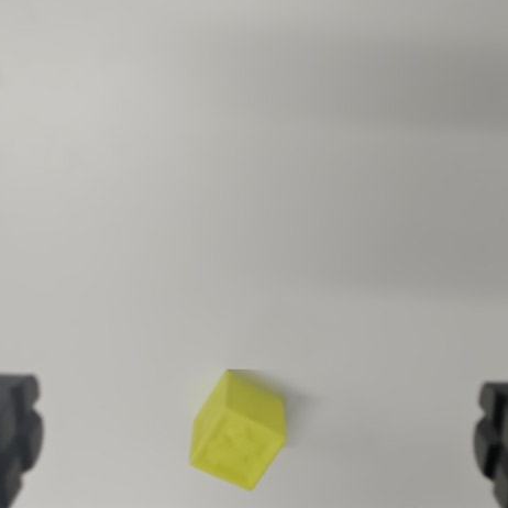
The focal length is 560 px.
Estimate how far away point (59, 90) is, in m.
0.38
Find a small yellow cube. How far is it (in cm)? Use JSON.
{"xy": [239, 431], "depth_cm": 41.1}
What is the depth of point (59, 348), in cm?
44.4
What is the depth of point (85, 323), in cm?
43.9
